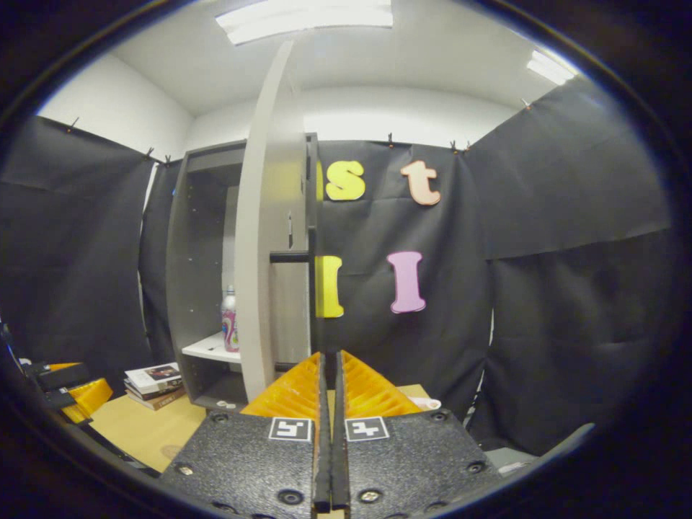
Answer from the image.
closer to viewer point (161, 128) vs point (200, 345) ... point (200, 345)
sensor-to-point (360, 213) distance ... 100.1 centimeters
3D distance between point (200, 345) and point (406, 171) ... 116.2 centimeters
